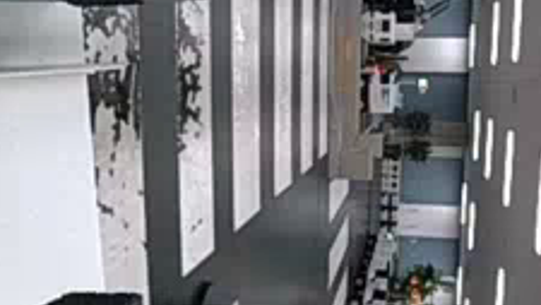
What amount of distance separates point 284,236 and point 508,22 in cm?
632.6

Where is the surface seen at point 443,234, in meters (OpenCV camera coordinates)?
(4.523, 2.141, 13.163)

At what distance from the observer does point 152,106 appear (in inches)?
89.66

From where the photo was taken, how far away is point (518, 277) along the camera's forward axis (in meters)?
6.95

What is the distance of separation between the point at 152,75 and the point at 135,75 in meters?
0.13

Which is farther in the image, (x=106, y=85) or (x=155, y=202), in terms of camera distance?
(x=155, y=202)

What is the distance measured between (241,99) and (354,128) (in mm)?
3705

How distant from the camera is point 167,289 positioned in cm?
247.8

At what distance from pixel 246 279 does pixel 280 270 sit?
92.5 cm

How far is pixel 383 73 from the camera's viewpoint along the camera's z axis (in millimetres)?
9092

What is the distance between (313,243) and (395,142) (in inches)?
321.85

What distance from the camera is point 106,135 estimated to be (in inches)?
77.58

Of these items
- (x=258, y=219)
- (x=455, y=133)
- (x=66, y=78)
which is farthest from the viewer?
(x=455, y=133)

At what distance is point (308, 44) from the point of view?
5.13 m

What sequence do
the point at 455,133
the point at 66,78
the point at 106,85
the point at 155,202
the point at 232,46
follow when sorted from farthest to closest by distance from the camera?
1. the point at 455,133
2. the point at 232,46
3. the point at 155,202
4. the point at 106,85
5. the point at 66,78

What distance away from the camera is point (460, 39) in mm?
12470

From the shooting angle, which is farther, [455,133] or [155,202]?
[455,133]

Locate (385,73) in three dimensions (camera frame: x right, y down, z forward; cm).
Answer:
(206.9, -141.5, 911.5)

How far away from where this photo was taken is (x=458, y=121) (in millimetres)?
12743

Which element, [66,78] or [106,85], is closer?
[66,78]

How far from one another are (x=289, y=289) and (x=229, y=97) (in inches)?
91.91

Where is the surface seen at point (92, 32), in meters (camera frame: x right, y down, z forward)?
(-0.596, -0.410, 1.856)

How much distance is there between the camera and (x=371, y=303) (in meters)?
8.88
